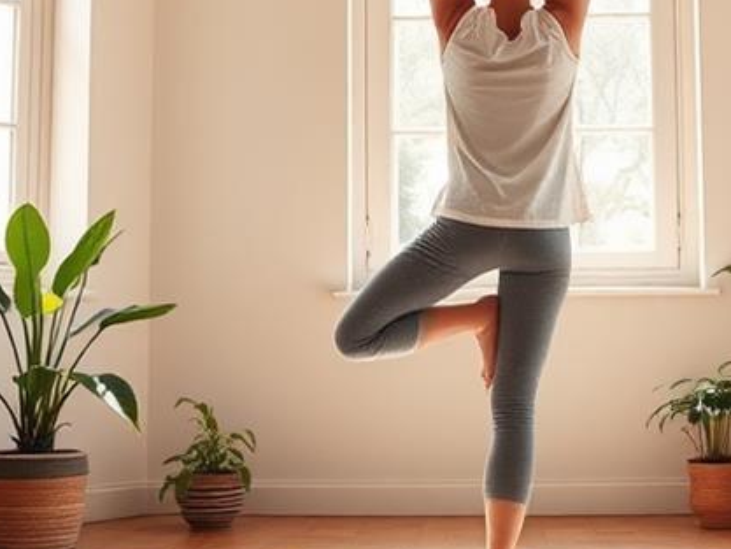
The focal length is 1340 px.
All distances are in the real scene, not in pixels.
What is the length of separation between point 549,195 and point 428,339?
0.36 m

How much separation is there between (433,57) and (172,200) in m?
1.02

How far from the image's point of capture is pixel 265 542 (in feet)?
12.6

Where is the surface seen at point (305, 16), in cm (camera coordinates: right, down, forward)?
(-20, -87, 451)

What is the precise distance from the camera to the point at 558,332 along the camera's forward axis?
4.36m

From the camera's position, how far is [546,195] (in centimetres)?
247

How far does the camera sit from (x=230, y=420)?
4489mm

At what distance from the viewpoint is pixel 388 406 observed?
4.42 m

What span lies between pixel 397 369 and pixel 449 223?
1.96 m

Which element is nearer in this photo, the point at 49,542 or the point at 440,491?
the point at 49,542

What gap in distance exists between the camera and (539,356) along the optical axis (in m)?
2.56

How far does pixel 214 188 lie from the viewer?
4.54 meters

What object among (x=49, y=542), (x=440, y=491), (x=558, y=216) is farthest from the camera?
(x=440, y=491)

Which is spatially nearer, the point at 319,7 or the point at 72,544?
the point at 72,544

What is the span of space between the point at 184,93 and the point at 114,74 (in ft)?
0.78

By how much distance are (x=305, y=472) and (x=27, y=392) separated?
1.02 meters

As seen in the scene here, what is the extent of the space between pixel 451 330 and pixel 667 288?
6.54 feet

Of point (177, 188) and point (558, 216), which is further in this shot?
point (177, 188)

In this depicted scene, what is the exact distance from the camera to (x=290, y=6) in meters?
4.52

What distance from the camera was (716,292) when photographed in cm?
429

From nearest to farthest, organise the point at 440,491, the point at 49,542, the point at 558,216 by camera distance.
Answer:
the point at 558,216, the point at 49,542, the point at 440,491

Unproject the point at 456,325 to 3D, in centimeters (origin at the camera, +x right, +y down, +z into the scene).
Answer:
(17, 10, 254)

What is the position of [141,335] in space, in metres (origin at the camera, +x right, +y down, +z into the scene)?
(-0.73, 0.20, 4.54)
